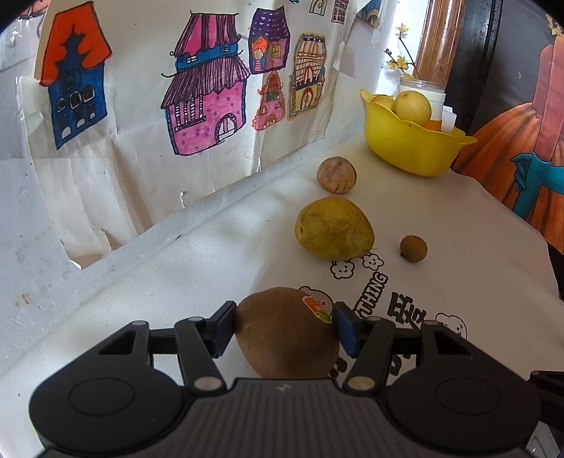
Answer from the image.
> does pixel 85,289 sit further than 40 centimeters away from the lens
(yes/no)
no
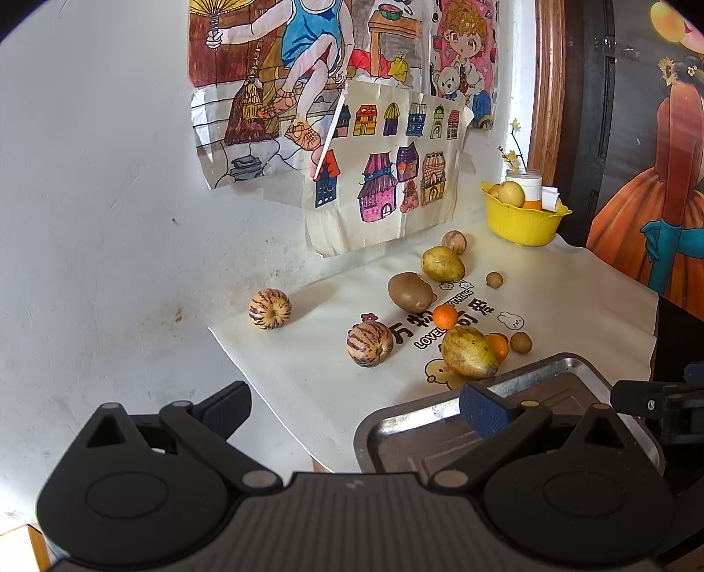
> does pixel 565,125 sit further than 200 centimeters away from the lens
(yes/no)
no
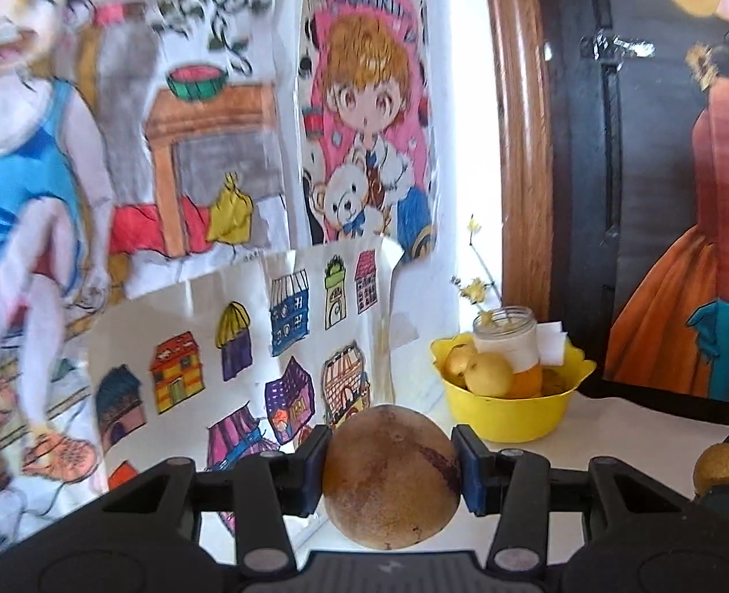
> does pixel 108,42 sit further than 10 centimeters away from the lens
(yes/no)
yes
